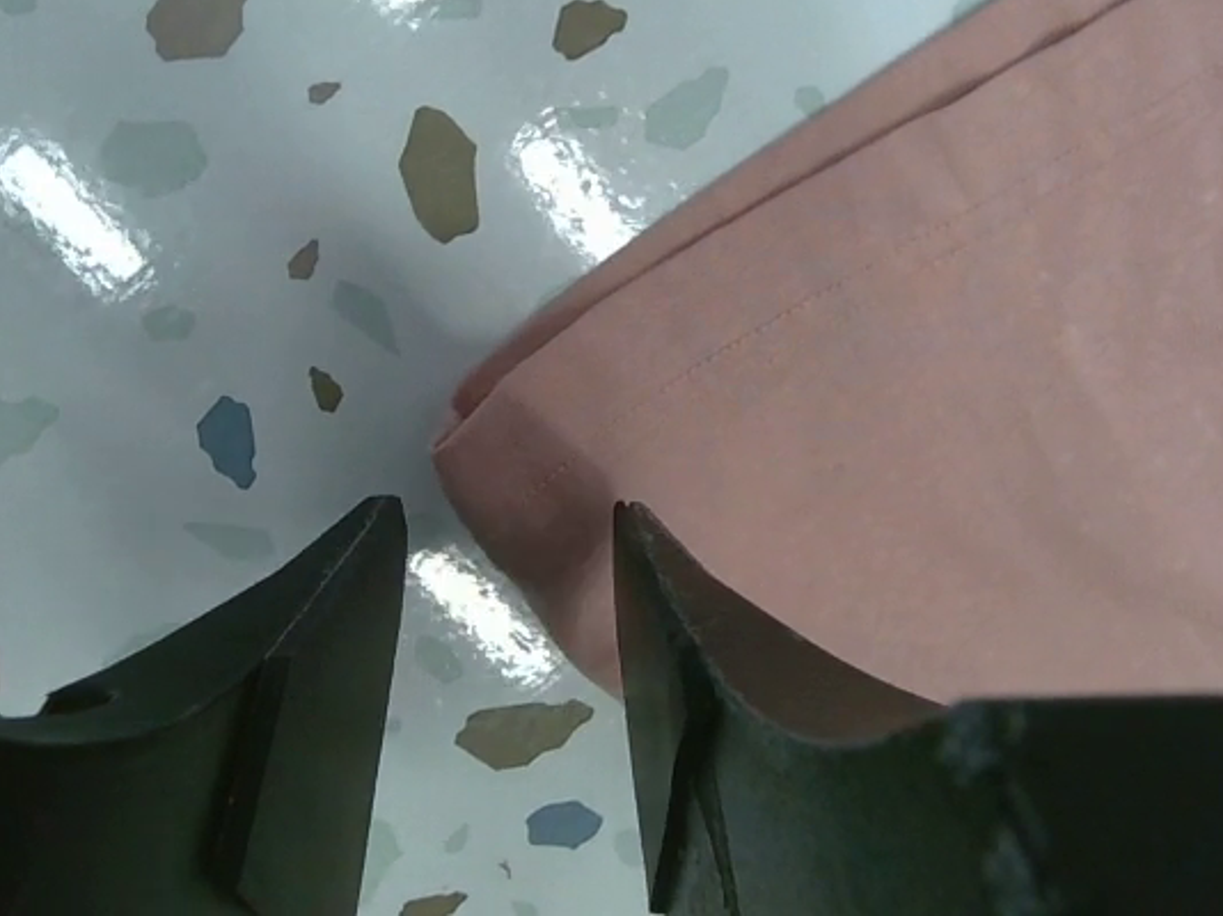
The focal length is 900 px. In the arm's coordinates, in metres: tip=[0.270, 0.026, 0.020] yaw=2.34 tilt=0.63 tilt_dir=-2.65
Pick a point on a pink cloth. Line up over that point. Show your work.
Pink cloth: pixel (935, 376)
Where the gripper would land: (496, 497)
Gap right in the picture ≈ 0.085 m
Gap up in the picture ≈ 0.018 m
Picture right, in the arm's axes = (cos(yaw), sin(yaw)) = (cos(2.34), sin(2.34)) = (-0.696, 0.718)
Picture up, in the arm's axes = (-sin(yaw), cos(yaw)) = (-0.718, -0.696)
Move = gap right * picture right + gap up * picture up = 0.085 * (-0.696, 0.718) + 0.018 * (-0.718, -0.696) = (-0.072, 0.049) m
New position = tip + move = (0.270, 0.026) + (-0.072, 0.049) = (0.198, 0.075) m
Length of the move = sqrt((-0.072)^2 + 0.049^2) = 0.087 m
Lined up before the move (within 0.02 m)? 0.087 >= 0.02, so no
